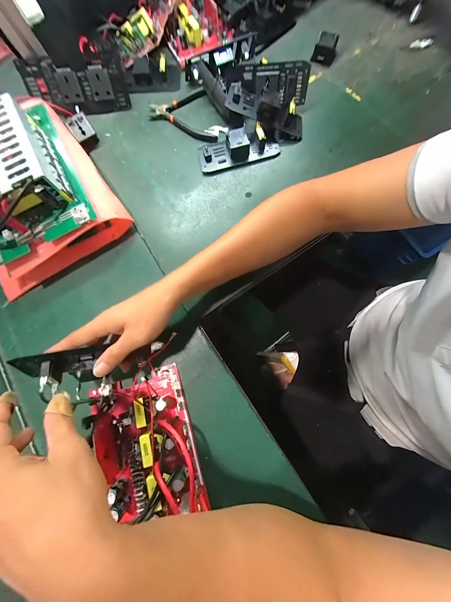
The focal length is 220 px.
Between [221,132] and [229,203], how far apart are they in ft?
0.483

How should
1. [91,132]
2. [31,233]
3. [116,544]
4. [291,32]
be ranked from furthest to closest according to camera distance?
1. [291,32]
2. [91,132]
3. [31,233]
4. [116,544]

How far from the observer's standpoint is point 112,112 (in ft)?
1.381

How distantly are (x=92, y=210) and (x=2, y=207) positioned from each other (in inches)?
3.97

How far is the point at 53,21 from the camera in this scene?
1.338 ft

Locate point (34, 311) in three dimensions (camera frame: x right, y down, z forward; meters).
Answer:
(-0.307, 0.016, 0.349)

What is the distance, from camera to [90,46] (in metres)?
0.407

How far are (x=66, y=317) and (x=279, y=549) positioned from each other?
1.270 ft

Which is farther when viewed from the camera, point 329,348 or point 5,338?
point 329,348

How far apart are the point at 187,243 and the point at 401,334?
0.360 m

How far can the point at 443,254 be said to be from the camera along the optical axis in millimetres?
245

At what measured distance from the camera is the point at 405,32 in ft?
1.409

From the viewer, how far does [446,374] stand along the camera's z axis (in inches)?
9.17

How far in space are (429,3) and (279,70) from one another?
1.146 ft

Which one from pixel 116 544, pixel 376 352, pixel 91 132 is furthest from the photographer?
pixel 91 132

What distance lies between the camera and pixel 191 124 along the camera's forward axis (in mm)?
399

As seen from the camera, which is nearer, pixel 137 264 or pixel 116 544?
pixel 116 544

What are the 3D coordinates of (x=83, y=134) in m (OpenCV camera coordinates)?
(-0.254, -0.298, 0.388)

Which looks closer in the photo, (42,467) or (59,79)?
(42,467)

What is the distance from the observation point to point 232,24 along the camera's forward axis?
0.428 metres

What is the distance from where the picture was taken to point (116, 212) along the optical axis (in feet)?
1.110

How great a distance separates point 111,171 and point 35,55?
23.1cm

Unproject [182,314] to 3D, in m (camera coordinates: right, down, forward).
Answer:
(-0.067, 0.021, 0.337)
